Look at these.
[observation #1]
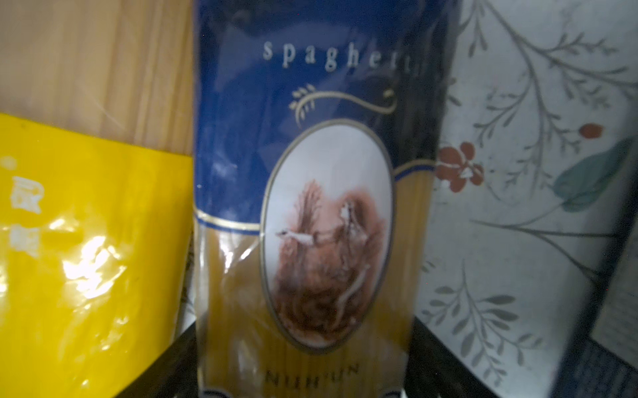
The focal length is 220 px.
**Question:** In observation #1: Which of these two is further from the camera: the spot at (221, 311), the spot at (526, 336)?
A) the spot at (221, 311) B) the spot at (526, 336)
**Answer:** B) the spot at (526, 336)

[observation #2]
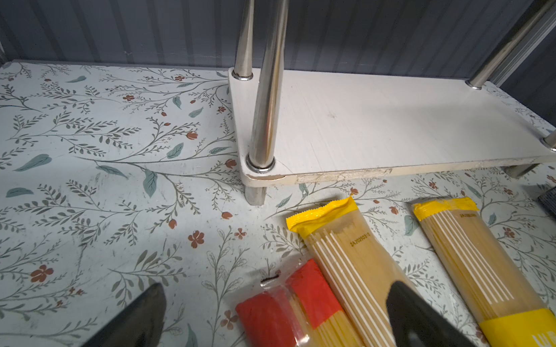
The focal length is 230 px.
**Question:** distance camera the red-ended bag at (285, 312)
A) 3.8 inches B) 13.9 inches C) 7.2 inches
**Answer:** C) 7.2 inches

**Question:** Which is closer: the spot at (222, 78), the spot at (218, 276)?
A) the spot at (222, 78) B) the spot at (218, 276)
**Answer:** B) the spot at (218, 276)

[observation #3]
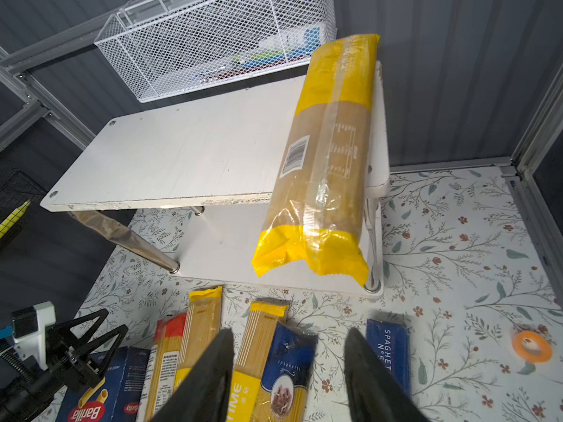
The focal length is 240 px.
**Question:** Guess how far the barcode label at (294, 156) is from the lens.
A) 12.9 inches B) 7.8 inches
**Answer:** B) 7.8 inches

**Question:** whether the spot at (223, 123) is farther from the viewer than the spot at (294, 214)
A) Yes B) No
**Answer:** A) Yes

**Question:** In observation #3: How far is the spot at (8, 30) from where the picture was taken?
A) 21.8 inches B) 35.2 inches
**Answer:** A) 21.8 inches

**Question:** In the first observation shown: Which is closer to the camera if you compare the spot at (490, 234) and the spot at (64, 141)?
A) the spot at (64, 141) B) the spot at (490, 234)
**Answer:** A) the spot at (64, 141)

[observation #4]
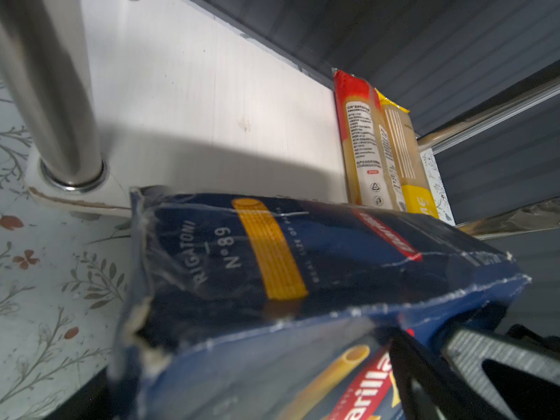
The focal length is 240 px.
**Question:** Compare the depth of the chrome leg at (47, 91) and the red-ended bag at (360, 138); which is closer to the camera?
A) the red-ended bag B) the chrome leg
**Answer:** B) the chrome leg

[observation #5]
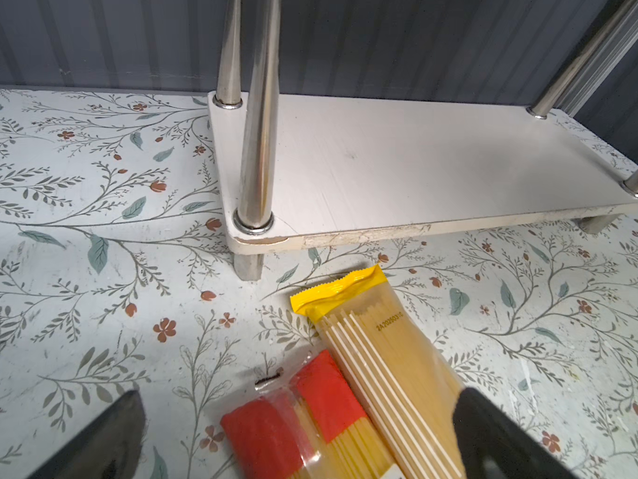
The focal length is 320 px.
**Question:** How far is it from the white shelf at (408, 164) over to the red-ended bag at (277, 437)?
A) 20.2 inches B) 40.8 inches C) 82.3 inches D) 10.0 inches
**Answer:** D) 10.0 inches

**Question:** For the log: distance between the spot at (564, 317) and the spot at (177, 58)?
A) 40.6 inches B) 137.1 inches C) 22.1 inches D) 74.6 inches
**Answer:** C) 22.1 inches

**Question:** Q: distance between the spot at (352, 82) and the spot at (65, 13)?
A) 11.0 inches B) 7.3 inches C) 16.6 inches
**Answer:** C) 16.6 inches

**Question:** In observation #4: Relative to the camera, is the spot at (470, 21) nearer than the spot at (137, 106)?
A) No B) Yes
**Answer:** A) No

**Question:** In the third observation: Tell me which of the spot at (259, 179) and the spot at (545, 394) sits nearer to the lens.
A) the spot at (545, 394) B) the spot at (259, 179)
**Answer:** B) the spot at (259, 179)

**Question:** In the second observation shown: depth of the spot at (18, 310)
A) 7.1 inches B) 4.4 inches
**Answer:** A) 7.1 inches

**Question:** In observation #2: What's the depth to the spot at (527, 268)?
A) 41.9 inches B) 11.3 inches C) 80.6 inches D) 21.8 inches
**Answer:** B) 11.3 inches

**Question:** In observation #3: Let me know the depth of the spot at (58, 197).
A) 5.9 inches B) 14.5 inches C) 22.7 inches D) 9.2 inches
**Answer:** B) 14.5 inches

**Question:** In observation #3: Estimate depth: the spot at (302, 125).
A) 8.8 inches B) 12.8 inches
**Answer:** A) 8.8 inches

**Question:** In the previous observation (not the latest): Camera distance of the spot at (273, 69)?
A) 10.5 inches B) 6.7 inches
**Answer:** A) 10.5 inches

